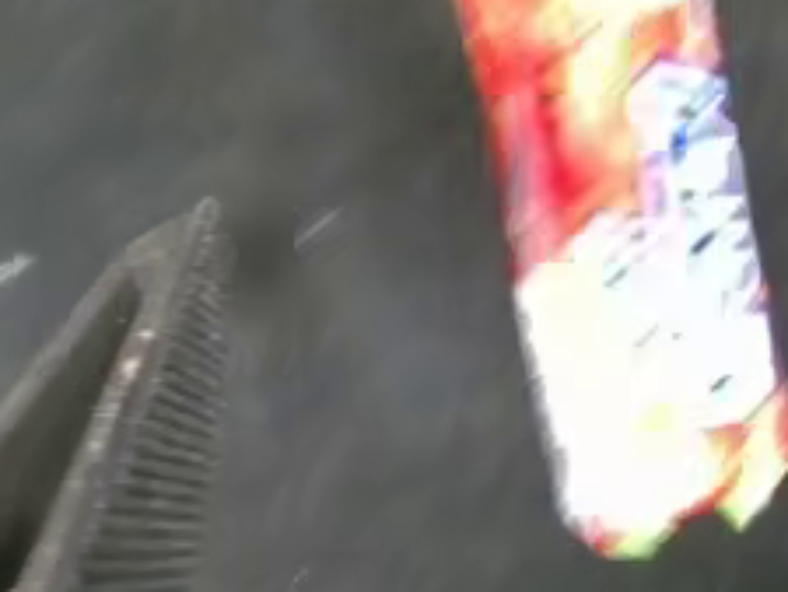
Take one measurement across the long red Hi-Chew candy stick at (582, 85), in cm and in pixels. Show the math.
Actual size ≈ 3.1 cm
Edge pixels: (487, 105), (720, 58)
Apparent size = √((720 - 487)² + (105 - 58)²) = 238 px
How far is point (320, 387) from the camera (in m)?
0.152
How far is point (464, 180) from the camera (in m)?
0.156
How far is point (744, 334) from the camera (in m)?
0.158
